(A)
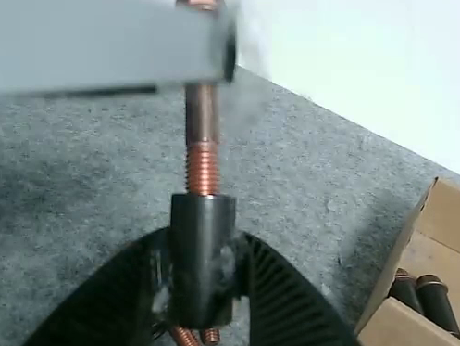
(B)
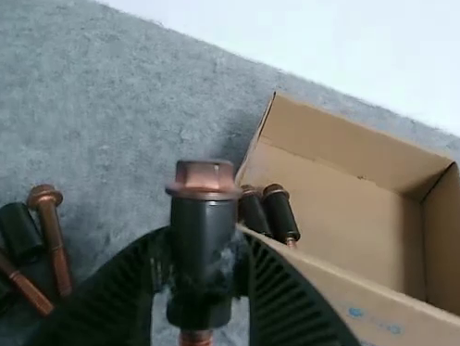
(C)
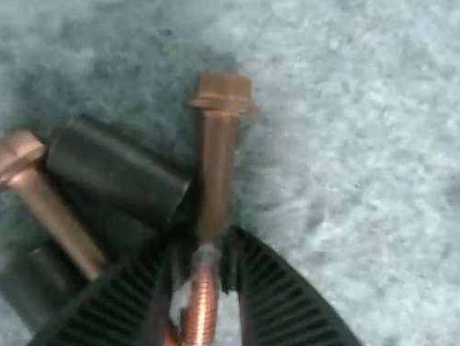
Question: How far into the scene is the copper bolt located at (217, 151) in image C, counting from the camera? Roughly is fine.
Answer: 4 inches

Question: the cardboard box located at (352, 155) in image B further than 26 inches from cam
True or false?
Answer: false

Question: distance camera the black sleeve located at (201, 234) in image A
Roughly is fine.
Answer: 4 inches

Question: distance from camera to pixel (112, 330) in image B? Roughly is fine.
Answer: 3 inches

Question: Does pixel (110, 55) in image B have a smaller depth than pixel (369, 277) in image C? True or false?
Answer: false

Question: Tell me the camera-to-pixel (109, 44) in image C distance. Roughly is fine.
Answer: 4 inches

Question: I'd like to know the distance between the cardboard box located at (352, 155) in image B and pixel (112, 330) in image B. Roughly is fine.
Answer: 11 inches

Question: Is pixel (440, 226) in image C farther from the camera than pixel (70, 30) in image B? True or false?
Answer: false

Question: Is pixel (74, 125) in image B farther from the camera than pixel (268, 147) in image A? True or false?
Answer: false

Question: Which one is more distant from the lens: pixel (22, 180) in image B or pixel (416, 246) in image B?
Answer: pixel (416, 246) in image B

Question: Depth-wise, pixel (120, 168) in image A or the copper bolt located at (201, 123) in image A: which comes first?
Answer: the copper bolt located at (201, 123) in image A

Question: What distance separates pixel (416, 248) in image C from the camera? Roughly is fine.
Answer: 4 inches

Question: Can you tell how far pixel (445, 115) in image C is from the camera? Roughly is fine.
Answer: 4 inches

